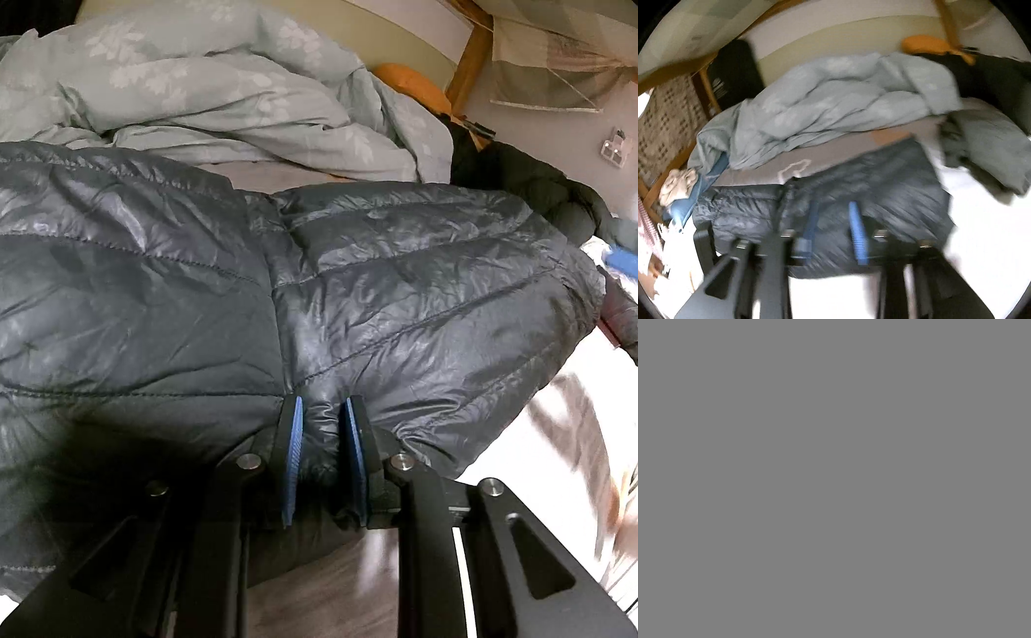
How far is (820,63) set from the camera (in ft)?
1.732

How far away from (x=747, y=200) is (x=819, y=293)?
250 millimetres

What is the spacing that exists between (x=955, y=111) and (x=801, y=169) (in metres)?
0.484

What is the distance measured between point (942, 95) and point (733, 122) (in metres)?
1.040

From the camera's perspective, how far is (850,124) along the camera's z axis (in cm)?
49.3

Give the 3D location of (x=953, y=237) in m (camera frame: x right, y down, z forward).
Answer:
(0.181, 0.110, 0.156)

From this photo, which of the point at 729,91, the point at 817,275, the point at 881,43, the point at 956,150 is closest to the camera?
the point at 817,275

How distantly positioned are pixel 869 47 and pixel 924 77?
53.5cm

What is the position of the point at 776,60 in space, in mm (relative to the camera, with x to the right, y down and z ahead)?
(-414, -758, 827)

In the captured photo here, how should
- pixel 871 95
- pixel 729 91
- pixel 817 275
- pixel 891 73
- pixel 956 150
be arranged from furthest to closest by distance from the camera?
pixel 729 91 > pixel 891 73 > pixel 871 95 > pixel 956 150 > pixel 817 275

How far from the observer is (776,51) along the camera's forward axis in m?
0.782

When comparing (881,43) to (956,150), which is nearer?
(956,150)

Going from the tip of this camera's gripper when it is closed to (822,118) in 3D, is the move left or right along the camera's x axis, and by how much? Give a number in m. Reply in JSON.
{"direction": "left", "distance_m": 0.043}

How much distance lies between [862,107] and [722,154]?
81.3 centimetres

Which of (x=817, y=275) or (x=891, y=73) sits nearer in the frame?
(x=817, y=275)

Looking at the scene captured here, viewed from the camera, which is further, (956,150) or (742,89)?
(742,89)

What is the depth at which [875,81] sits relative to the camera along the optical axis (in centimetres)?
58.9

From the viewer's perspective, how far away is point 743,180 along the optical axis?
0.522 metres

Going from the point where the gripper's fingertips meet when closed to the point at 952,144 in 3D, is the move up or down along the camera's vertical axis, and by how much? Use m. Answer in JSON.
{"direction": "up", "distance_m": 0.082}

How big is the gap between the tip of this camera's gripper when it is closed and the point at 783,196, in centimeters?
20.2

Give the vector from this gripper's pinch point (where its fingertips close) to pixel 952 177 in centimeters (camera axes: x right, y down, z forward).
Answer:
(24.1, -1.1, 10.9)

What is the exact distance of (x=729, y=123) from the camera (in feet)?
2.215

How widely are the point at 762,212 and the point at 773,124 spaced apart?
1.339 feet

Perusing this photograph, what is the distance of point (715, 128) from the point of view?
59.3cm

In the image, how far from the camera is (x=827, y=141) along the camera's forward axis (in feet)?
1.827

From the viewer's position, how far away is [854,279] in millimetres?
165

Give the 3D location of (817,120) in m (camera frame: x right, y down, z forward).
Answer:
(-0.061, -0.160, 0.513)
